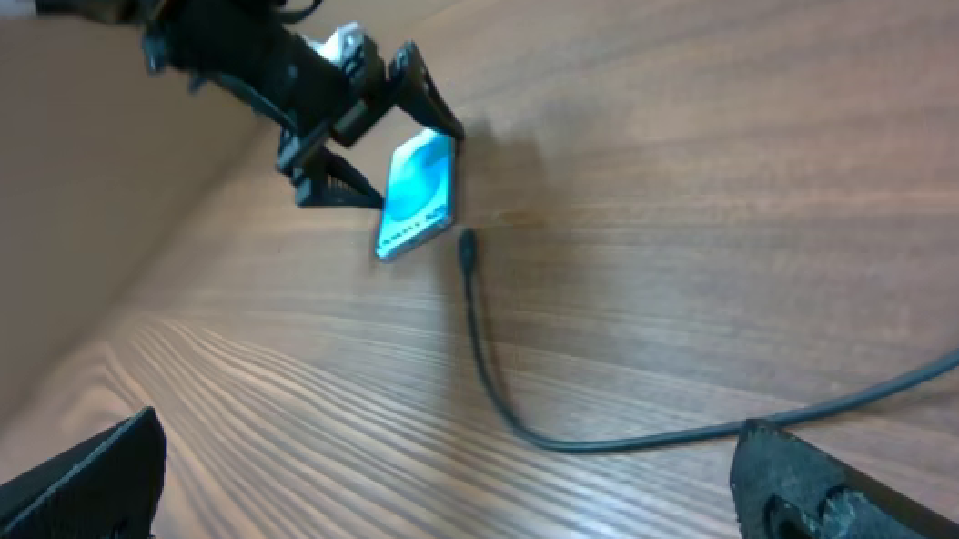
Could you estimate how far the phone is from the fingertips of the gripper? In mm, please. 369 mm
